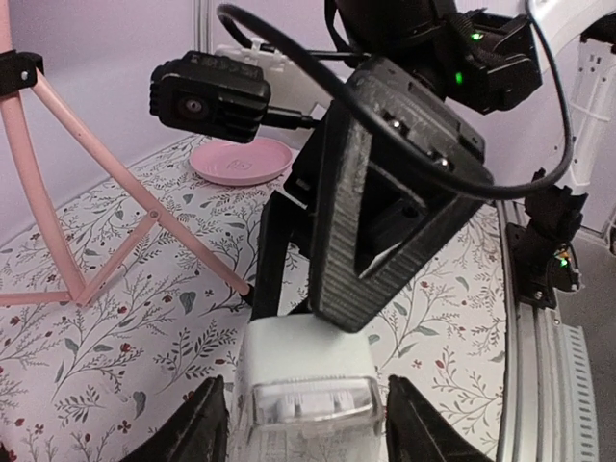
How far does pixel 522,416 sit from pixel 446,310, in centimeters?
Approx. 15.7 centimeters.
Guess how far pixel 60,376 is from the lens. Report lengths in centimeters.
Approx. 24.2 centimeters.
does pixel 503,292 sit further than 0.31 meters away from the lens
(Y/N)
Y.
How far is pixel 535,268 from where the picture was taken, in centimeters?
Approx. 40.2 centimeters.
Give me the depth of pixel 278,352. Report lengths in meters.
Approx. 0.087 meters.
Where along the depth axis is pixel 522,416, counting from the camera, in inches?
Approx. 9.5 inches.
